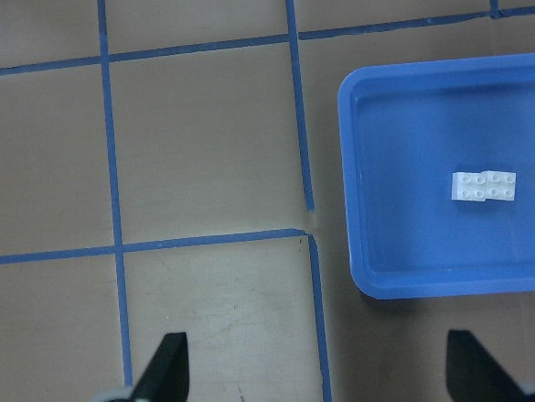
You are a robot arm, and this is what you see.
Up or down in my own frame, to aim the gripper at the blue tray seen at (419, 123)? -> up
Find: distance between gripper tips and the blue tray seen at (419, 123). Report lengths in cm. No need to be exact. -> 40
